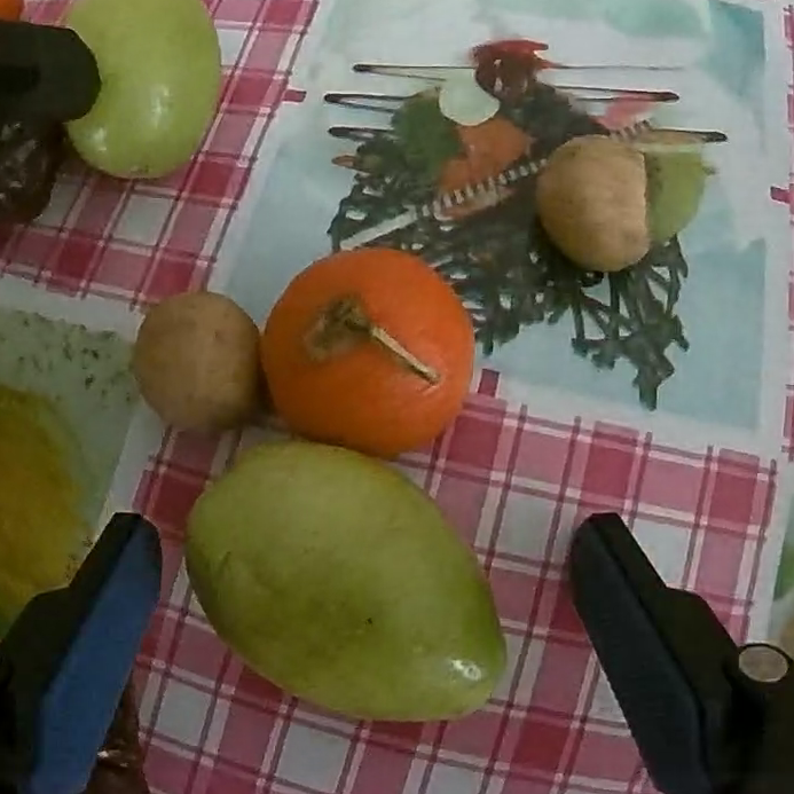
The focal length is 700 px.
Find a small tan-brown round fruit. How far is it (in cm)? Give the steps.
Pixel: (198, 360)
Edges: (192, 291), (199, 433)
Size in pixels = √((199 − 192)² + (433 − 291)²) = 142 px
True size ≈ 2.5 cm
Depth = focal length × true size ÷ size in pixels = 700 × 2.5 ÷ 142 = 12.3 cm
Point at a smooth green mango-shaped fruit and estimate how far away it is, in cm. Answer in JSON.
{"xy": [340, 581], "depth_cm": 9.1}
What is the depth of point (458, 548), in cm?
10.0
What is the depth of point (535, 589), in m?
0.118
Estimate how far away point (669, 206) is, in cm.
14.0
